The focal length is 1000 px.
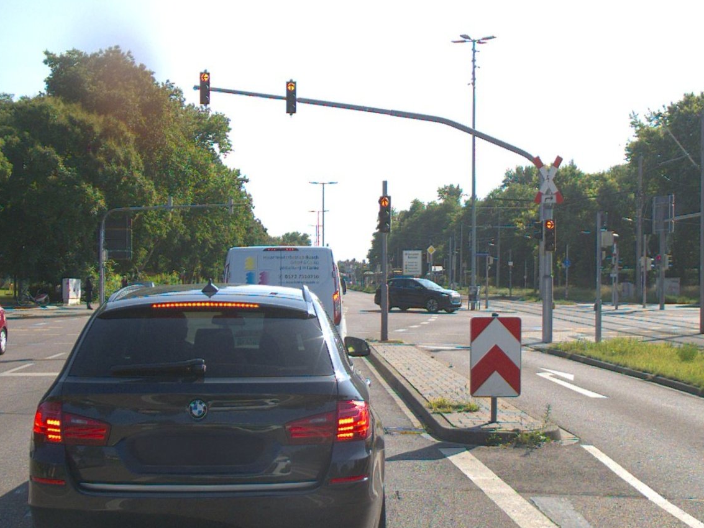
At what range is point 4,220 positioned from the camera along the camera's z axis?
56.0 meters

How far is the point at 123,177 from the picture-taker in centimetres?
5819

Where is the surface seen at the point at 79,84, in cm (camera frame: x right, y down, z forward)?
(-1741, -1094, 6346)

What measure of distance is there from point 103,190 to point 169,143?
9144mm

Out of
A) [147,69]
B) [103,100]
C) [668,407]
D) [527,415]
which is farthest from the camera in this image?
[147,69]

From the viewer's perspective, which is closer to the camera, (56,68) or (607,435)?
(607,435)

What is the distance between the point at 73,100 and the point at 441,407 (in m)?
57.8

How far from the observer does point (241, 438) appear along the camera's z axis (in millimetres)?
4507

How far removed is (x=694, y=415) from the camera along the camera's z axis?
11912 mm

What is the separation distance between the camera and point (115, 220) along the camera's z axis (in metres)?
63.6

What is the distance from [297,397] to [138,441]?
75 cm

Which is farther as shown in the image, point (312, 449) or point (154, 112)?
point (154, 112)

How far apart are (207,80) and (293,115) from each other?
7.96 ft

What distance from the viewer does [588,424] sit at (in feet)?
34.9

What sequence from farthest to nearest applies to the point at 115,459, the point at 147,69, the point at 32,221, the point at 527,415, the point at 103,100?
the point at 147,69, the point at 103,100, the point at 32,221, the point at 527,415, the point at 115,459

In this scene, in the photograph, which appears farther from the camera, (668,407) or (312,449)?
(668,407)

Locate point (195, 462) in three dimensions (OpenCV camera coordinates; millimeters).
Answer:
(-703, 849, 4468)

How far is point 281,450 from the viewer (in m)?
4.52

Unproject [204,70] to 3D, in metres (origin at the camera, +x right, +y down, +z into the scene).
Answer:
(-3.91, -4.88, 26.47)

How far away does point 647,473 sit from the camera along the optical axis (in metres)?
8.31

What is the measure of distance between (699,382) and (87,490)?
12.4 meters

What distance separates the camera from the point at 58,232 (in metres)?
57.7

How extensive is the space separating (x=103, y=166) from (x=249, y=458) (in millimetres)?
54015
